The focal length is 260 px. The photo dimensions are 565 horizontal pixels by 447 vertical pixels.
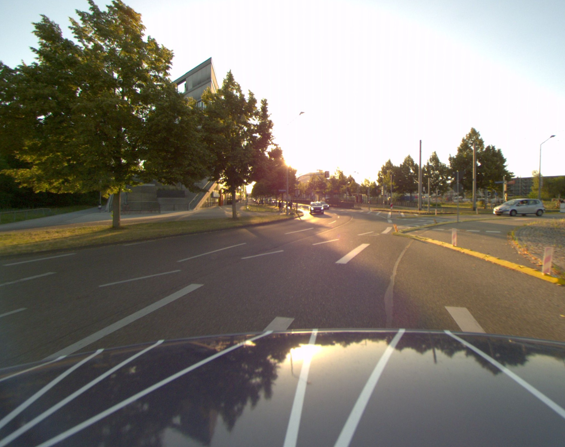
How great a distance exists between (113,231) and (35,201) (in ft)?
156

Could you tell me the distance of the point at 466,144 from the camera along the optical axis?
43.3 m

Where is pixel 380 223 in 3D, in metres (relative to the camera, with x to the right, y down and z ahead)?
(6.64, 0.04, 16.50)

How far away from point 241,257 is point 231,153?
14.9 metres

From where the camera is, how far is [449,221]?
1658 cm

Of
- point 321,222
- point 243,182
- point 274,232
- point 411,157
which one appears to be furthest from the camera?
point 411,157

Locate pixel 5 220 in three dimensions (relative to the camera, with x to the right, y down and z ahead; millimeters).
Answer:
(-21544, -405, 23487)

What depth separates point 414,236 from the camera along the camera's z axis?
10.5 meters

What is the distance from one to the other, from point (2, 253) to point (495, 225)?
21824 mm

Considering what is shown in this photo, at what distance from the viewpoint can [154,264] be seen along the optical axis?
7.59 metres

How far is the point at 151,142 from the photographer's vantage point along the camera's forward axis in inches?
593

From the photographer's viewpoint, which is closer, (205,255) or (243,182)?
(205,255)

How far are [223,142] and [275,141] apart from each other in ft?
17.0

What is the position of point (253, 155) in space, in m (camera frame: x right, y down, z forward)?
(-2.07, -5.08, 19.18)

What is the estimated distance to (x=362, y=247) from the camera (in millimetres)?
8544

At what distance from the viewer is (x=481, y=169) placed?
133ft

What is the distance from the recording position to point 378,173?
2935 inches

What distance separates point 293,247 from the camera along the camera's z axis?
30.3 ft

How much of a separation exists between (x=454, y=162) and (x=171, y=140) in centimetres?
4917

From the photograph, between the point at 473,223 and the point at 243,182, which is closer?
the point at 473,223

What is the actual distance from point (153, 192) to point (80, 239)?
111 feet

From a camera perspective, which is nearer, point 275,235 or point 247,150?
point 275,235

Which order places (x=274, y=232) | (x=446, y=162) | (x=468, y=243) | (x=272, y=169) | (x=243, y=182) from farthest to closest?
1. (x=446, y=162)
2. (x=243, y=182)
3. (x=272, y=169)
4. (x=274, y=232)
5. (x=468, y=243)
